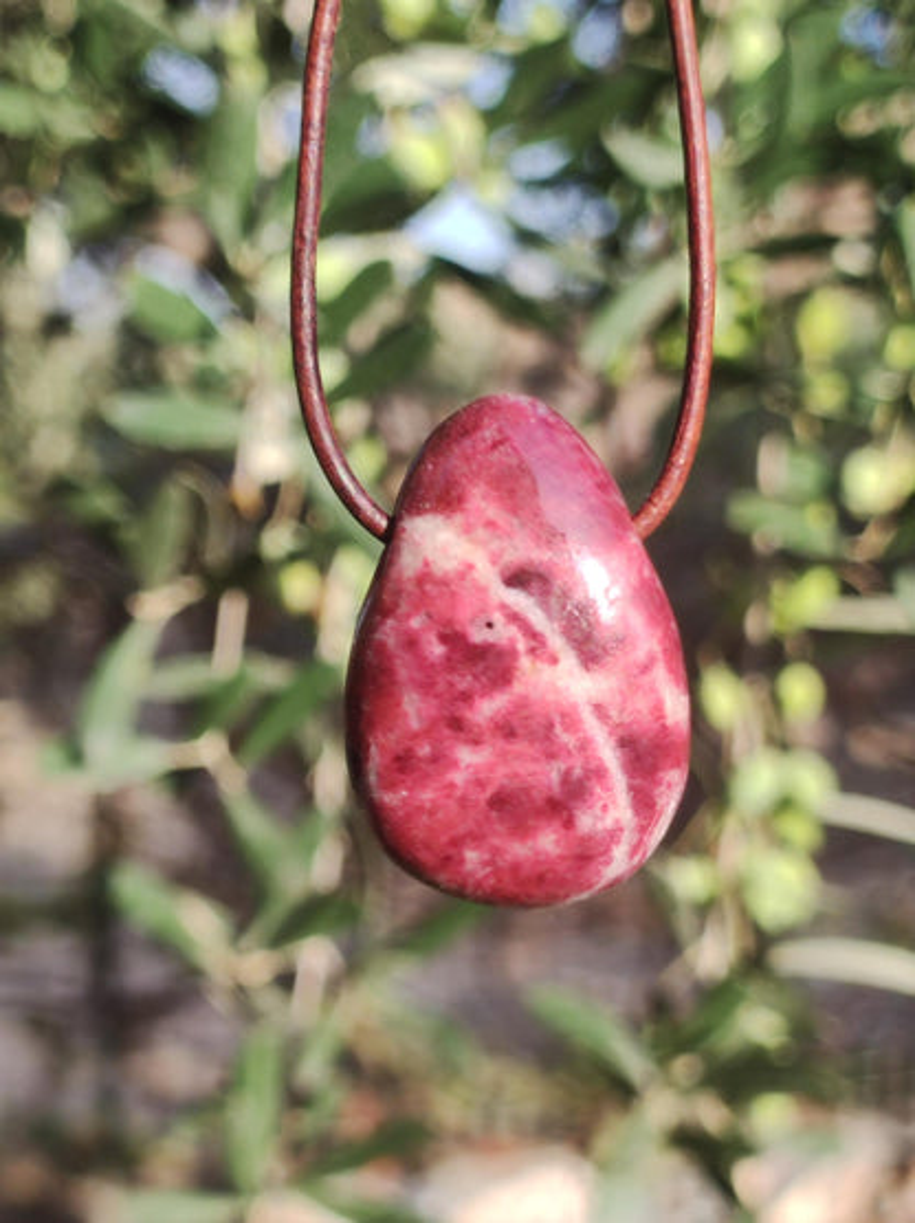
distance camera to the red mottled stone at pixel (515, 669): 129 mm
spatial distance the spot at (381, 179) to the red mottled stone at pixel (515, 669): 65 mm
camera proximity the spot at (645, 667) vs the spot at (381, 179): The spot at (645, 667)
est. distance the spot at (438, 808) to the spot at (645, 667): 16 mm
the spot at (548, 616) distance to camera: 128 mm
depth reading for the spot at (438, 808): 130 mm
